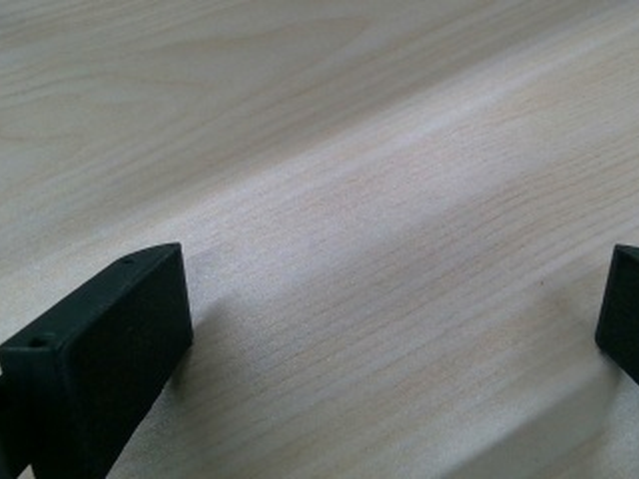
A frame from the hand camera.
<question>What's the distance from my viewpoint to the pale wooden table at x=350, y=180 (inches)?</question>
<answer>6.3 inches</answer>
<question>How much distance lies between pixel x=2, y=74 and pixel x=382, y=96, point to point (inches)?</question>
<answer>6.5 inches</answer>
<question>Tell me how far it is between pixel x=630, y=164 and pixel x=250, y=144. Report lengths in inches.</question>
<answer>5.7 inches</answer>
